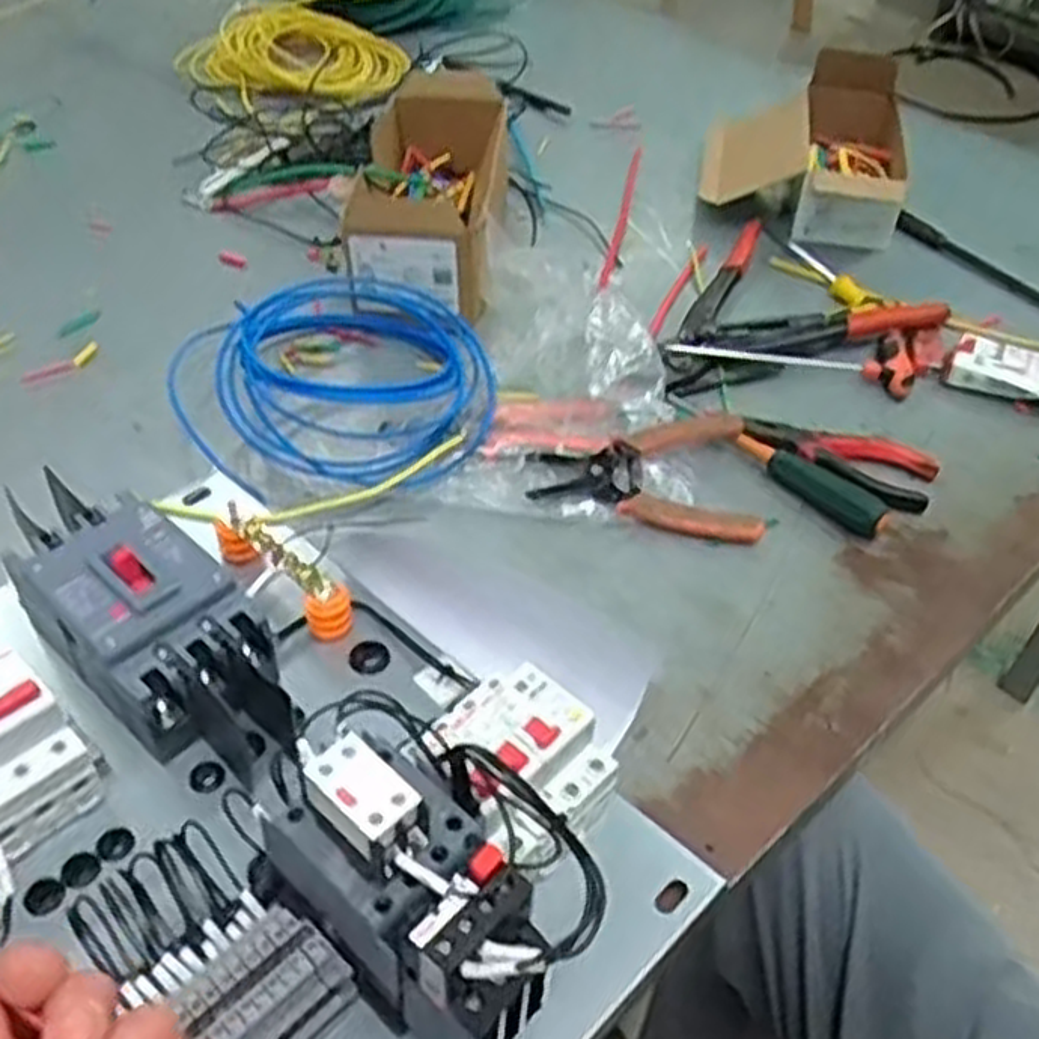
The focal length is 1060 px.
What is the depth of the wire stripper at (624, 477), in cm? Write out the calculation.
Edges: (526, 493), (765, 533)
Actual size ≈ 16.0 cm
Apparent size = √((765 − 526)² + (533 − 493)²) = 242 px
Distance = focal length × actual size ÷ apparent size = 1060 × 16.0 ÷ 242 = 70.1 cm
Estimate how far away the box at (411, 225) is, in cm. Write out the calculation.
Edges: (472, 71), (432, 295)
Actual size ≈ 18.8 cm
Apparent size = √((472 − 432)² + (295 − 71)²) = 228 px
Distance = focal length × actual size ÷ apparent size = 1060 × 18.8 ÷ 228 = 87.4 cm
